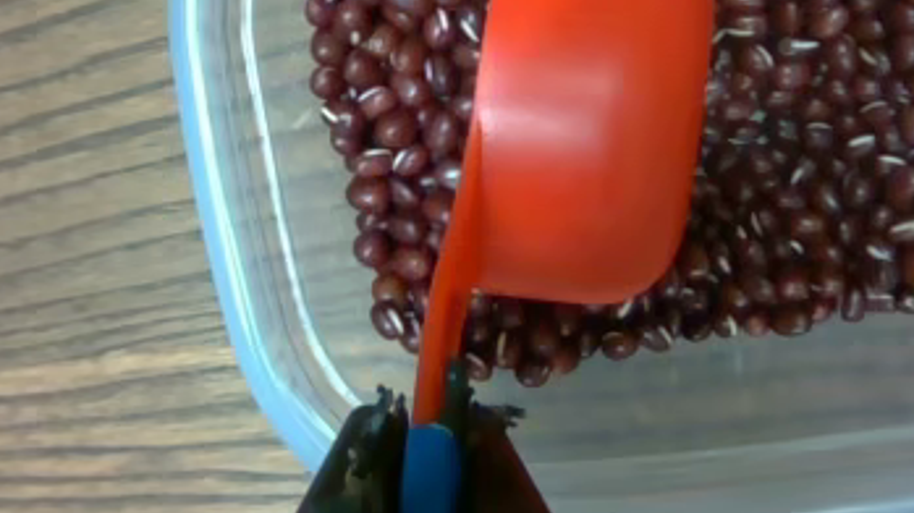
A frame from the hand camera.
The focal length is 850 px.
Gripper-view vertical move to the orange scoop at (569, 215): Up.
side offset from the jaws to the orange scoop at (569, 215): 16 mm right.
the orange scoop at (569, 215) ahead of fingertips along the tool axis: 24 mm.
